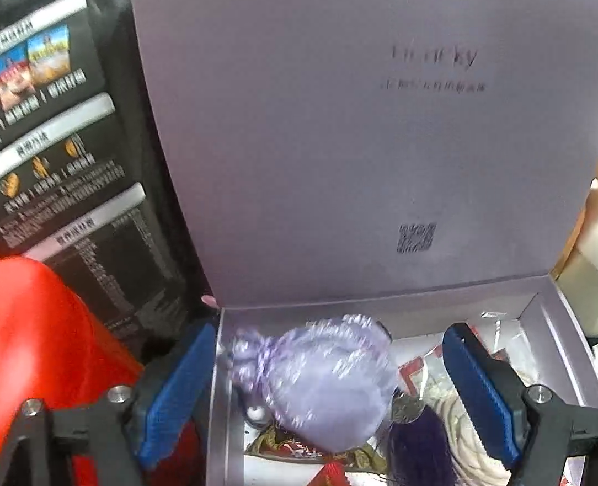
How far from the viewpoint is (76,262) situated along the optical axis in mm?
143

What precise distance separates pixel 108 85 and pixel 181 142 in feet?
0.162

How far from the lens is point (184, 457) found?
0.500 ft

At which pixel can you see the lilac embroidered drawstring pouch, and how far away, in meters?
[321, 377], 0.128 meters

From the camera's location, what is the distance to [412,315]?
0.602 ft

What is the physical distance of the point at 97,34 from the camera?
0.340 ft

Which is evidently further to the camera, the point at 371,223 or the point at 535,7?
the point at 371,223

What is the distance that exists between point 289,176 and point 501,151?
3.37 inches

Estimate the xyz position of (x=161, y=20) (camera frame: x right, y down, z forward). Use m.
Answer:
(-0.046, -0.071, 0.085)

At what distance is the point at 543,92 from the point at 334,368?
13.9 centimetres

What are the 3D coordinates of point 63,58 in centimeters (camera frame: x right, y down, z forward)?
(-10.0, -7.5, 10.0)

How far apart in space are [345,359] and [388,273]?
5.0cm

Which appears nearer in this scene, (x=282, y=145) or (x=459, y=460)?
(x=282, y=145)

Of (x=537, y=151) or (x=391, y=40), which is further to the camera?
(x=537, y=151)

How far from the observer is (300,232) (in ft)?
0.468

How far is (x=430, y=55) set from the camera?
9.3cm

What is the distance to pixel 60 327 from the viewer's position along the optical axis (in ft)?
0.349

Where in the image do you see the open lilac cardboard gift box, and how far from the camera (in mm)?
[556,339], 162 mm

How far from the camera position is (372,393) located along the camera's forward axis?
0.125 meters
